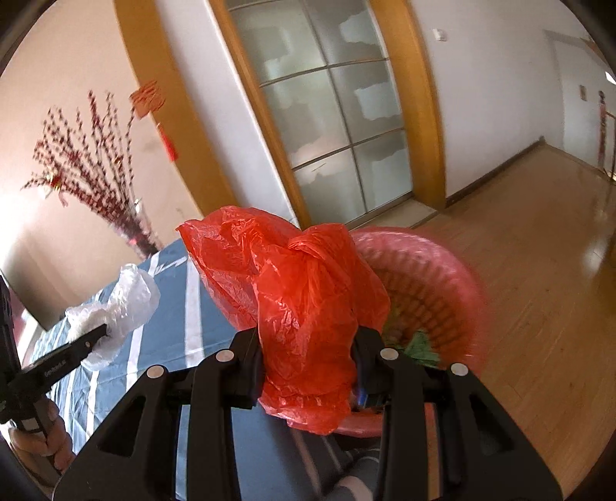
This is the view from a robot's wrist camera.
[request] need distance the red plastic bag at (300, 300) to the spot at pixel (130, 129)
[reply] Looks like 98.3 centimetres.
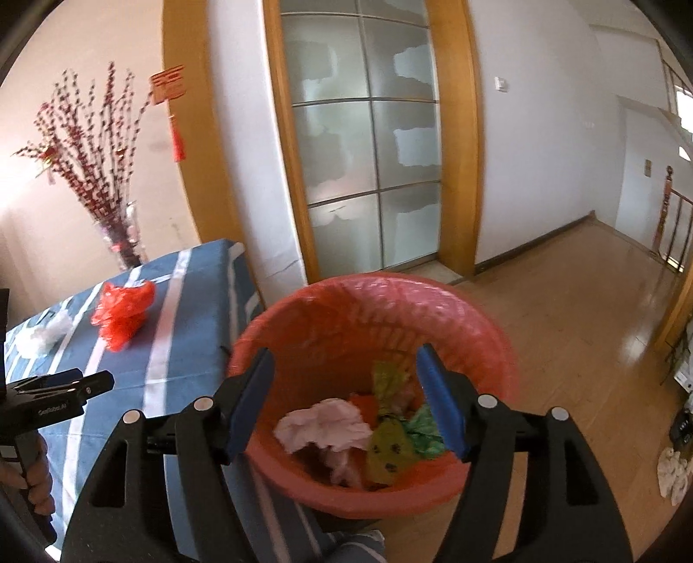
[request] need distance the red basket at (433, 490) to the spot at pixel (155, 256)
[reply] Looks like 105.7 centimetres.
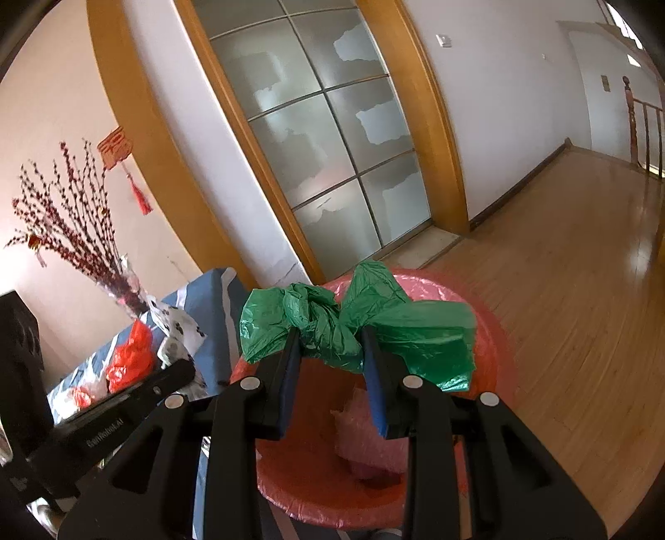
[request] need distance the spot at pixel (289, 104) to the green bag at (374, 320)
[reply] Looks like 126.2 centimetres.
